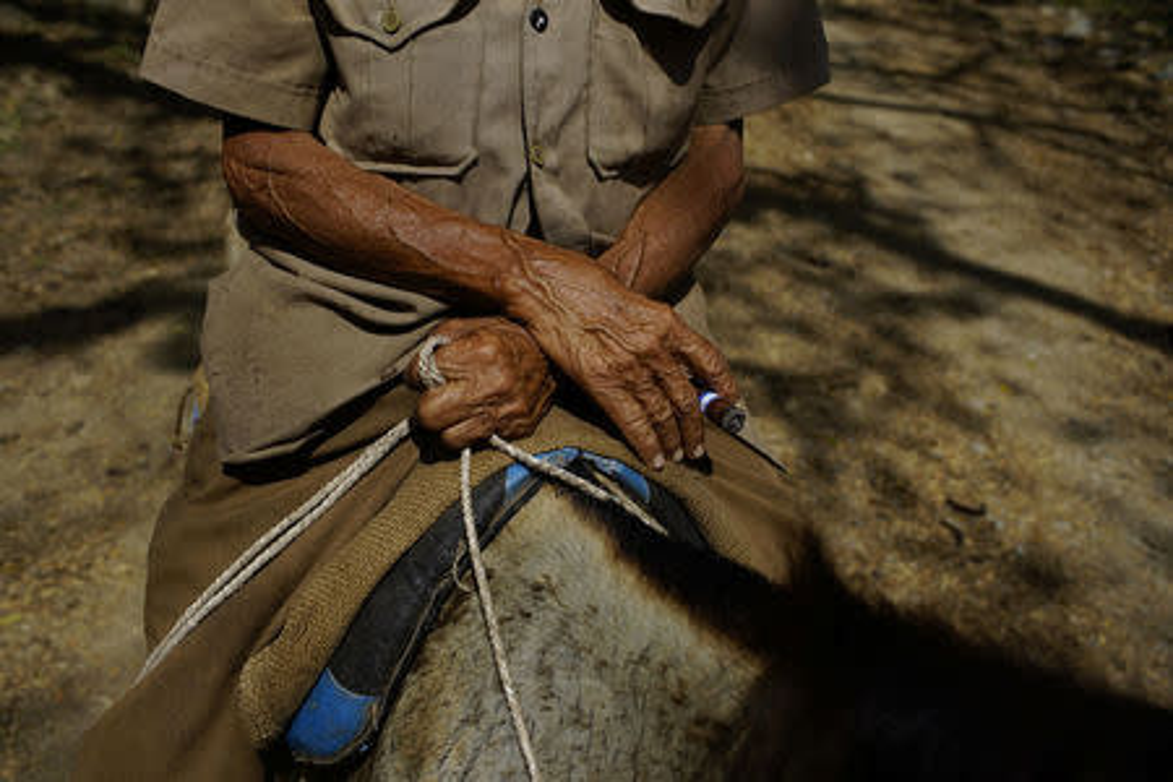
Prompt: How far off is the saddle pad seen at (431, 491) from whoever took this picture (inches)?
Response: Roughly 37.4in.

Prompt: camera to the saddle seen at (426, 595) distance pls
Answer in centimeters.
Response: Roughly 91.9cm.

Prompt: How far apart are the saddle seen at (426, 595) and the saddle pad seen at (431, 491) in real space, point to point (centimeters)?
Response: Roughly 8.5cm.

